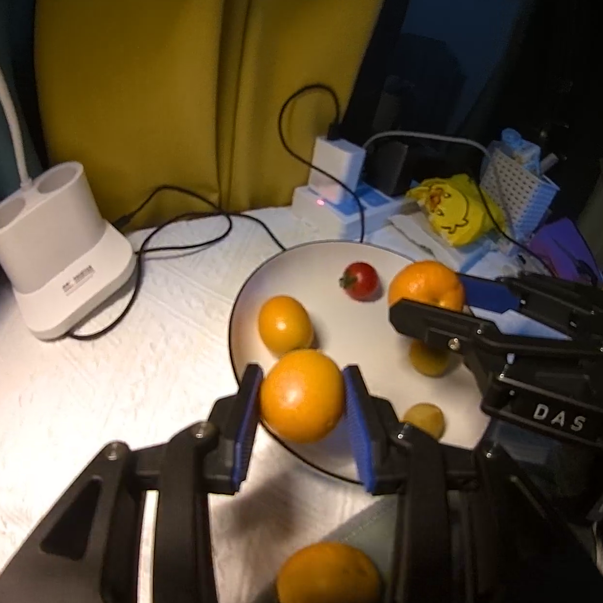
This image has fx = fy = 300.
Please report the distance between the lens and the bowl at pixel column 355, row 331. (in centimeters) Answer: That's 20.4 cm.
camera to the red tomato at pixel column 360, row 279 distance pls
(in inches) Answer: Roughly 8.3 in.
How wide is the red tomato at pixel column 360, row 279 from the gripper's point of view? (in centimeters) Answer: It measures about 2.9 cm.
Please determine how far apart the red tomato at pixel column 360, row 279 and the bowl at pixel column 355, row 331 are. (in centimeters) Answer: Somewhere around 3.8 cm.
